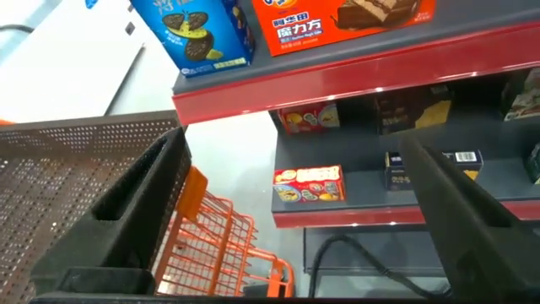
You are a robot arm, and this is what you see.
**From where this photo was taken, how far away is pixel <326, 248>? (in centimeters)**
114.2

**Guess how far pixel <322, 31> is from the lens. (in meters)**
0.297

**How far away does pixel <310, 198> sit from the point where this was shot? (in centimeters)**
72.6

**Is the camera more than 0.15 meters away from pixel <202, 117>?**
yep

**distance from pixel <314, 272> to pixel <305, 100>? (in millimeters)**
958

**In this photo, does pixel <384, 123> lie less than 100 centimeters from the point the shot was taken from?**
yep

